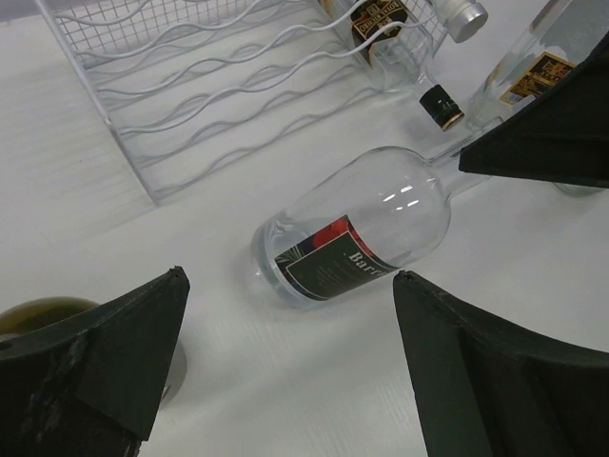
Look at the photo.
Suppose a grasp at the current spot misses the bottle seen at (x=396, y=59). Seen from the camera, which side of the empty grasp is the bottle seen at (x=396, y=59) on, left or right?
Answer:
right
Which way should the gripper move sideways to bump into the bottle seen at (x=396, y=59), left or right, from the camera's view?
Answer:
right
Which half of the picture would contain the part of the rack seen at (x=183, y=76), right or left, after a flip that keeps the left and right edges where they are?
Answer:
left
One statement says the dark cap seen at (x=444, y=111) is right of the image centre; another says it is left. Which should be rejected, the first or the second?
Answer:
the second
